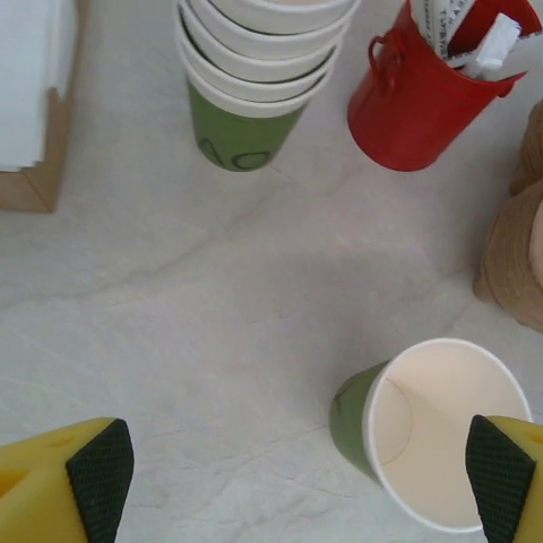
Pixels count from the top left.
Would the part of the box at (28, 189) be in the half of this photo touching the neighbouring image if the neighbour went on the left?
yes
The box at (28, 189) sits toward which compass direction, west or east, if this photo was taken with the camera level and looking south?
east
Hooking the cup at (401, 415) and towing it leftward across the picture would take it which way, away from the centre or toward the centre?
toward the centre
